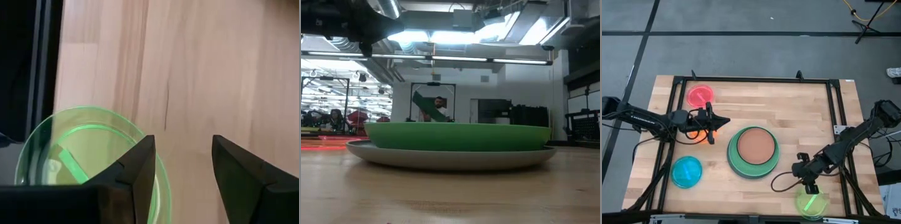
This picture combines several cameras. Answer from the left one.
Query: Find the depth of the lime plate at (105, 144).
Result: Roughly 19.4 cm from the viewpoint.
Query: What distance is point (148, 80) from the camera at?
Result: Roughly 17.8 cm.
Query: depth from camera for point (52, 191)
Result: 3.6 cm from the camera.
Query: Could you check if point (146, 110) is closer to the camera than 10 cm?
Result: No.
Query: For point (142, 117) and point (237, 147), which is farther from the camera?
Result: It would be point (142, 117).
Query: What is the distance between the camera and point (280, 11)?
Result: Looks like 13.9 cm.
